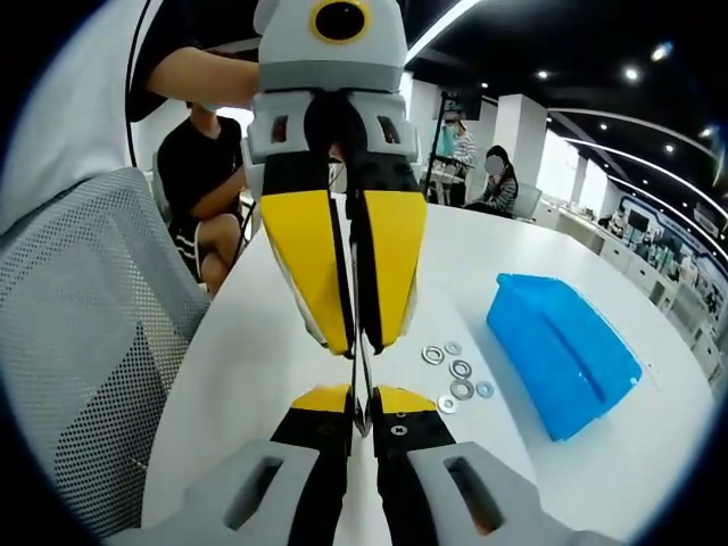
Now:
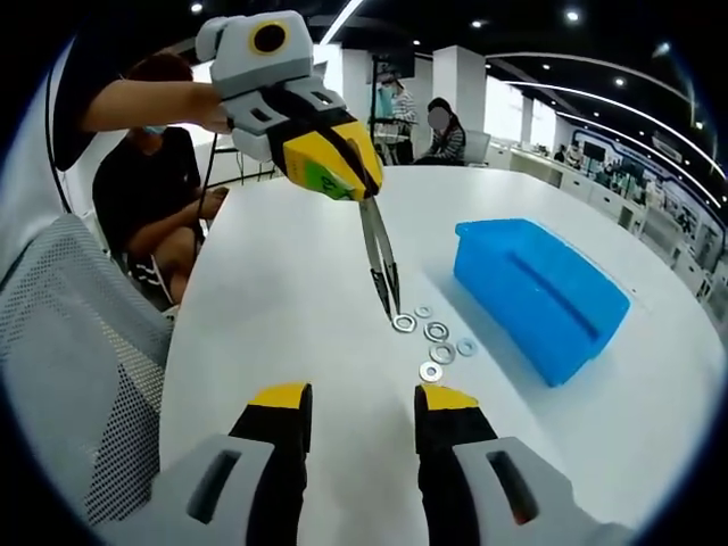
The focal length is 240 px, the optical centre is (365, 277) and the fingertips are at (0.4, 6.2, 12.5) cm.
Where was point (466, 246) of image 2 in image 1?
[503, 295]
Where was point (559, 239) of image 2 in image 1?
[588, 304]
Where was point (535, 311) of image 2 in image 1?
[553, 366]
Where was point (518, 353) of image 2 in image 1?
[529, 403]
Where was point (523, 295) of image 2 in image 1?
[545, 350]
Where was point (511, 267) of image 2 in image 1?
[539, 323]
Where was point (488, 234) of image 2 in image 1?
[524, 288]
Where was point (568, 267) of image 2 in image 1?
[591, 332]
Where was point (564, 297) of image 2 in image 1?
[582, 359]
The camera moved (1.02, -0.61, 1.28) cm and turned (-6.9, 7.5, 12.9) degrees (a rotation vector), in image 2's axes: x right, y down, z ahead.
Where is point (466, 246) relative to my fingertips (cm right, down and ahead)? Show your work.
In image 1: (503, 295)
Lens distortion: too large to triangulate
Depth ~ 20.1 cm
Right of the camera ~ 9.1 cm
Down from the camera ~ -2.8 cm
From the fingertips = (right, down, depth) - fingertips = (9.1, -2.8, 20.1) - (0.4, 6.2, 12.5) = (8.7, -9.0, 7.6) cm
Is that point where the fingertips would close? no
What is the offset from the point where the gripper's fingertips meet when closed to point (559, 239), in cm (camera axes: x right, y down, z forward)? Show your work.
In image 1: (588, 304)
Lens distortion: too large to triangulate
Depth ~ 19.6 cm
Right of the camera ~ 21.1 cm
Down from the camera ~ -4.1 cm
From the fingertips = (right, down, depth) - fingertips = (21.1, -4.1, 19.6) - (0.4, 6.2, 12.5) = (20.7, -10.3, 7.1) cm
Is that point where the fingertips would close? no
